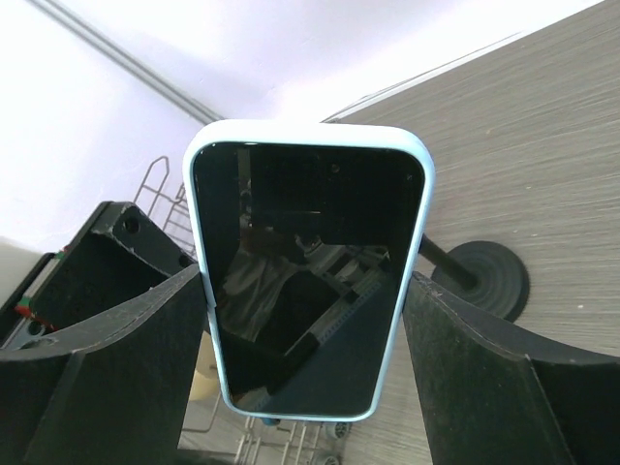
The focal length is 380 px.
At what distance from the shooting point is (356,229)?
0.125m

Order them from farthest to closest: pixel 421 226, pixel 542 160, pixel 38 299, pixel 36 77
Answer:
pixel 36 77 → pixel 542 160 → pixel 38 299 → pixel 421 226

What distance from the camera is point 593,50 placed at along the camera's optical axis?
46.3 cm

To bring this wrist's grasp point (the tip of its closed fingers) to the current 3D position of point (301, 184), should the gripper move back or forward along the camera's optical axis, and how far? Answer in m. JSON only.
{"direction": "back", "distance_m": 0.034}

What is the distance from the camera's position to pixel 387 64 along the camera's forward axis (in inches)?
28.77

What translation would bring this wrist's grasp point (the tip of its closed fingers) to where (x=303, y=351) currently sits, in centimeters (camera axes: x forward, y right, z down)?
(0.7, 0.0, 3.1)

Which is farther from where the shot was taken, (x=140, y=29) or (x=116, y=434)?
(x=140, y=29)

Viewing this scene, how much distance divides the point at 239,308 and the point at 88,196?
79.6 centimetres

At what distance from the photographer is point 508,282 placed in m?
0.399

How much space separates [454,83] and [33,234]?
32.17 inches

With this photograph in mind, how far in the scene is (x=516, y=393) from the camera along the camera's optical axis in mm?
65

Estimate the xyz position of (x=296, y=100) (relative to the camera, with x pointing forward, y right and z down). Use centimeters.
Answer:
(88.6, -3.4, -30.8)

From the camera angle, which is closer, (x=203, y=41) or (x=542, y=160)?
(x=542, y=160)

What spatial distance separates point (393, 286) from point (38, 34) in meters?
0.949

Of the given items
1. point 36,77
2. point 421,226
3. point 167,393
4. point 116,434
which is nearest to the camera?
point 116,434

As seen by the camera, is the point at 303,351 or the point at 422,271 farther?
the point at 422,271

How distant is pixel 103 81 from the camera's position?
0.835 m

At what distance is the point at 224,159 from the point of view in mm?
110

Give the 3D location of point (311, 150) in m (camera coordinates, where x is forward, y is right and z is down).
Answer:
(0.109, 0.000, -0.023)

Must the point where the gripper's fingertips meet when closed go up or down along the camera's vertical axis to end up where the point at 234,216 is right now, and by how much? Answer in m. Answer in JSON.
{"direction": "up", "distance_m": 0.023}

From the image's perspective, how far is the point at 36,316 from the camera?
0.499 feet

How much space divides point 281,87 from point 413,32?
32.1cm

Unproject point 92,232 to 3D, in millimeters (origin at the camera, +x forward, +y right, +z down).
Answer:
(170, -99, 0)

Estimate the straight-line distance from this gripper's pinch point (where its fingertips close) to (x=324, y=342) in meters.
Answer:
0.028

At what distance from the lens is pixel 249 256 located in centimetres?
13.2

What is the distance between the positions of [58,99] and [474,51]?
0.809 metres

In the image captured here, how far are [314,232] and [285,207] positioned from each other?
0.044 feet
